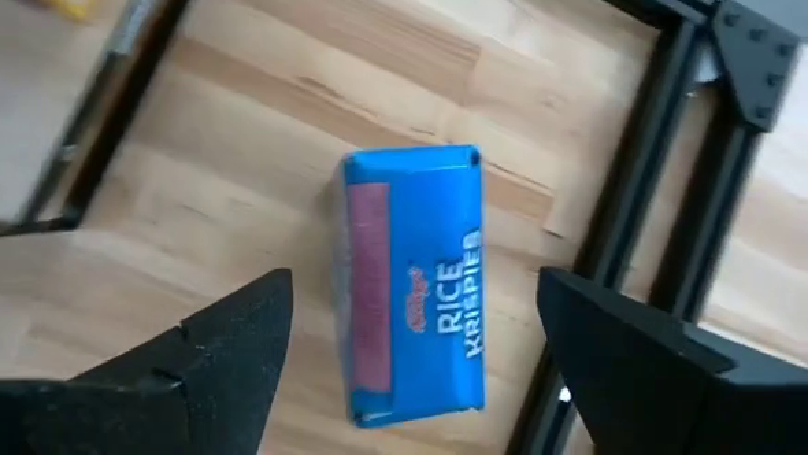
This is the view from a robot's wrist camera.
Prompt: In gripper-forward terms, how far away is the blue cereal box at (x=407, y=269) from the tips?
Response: Something like 0.7 cm.

